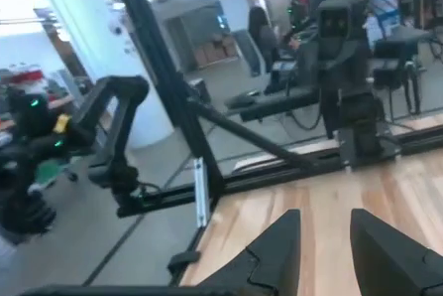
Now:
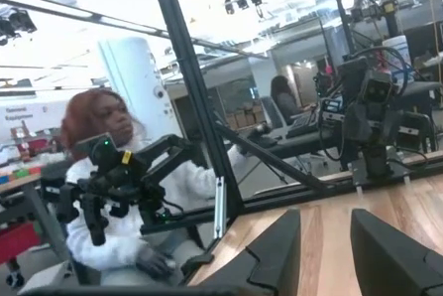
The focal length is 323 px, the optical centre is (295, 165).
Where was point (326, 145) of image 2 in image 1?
[307, 103]
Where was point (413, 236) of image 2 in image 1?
[410, 233]
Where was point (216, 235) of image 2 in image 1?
[200, 224]
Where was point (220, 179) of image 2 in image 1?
[198, 160]
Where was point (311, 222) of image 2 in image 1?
[300, 209]
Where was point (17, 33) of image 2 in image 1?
out of view
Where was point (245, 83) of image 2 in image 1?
[212, 11]
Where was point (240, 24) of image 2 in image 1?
out of view
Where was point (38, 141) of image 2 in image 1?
out of view
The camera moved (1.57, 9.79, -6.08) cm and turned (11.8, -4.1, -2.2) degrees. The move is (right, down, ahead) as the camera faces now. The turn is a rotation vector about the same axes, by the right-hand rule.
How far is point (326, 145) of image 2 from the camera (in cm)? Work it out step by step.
In image 1: (307, 103)
Lens distortion: small
With the camera's turn undone = (307, 103) rotated by (-11.8, 4.1, 2.2) degrees = (331, 171)
Parallax in y = 171 - 145 = 26 px
Pixels from centre = 171 - 165 = 6 px
Depth = (focal length * move down - pixels from centre * move ahead) / parallax = (323 * 9.79 - 6 * (-6.08)) / 26 = (3162.17 - (-36.48)) / 26 = 3198.65 / 26 = 123.0 cm
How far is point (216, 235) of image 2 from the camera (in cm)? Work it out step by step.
In image 1: (200, 224)
Lens distortion: small
With the camera's turn undone = (200, 224) rotated by (-11.8, 4.1, 2.2) degrees = (216, 291)
Parallax in y = 291 - 235 = 56 px
Pixels from centre = 291 - 165 = 126 px
Depth = (focal length * move down - pixels from centre * move ahead) / parallax = (323 * 9.79 - 126 * (-6.08)) / 56 = (3162.17 - (-766.08)) / 56 = 3928.25 / 56 = 70.1 cm
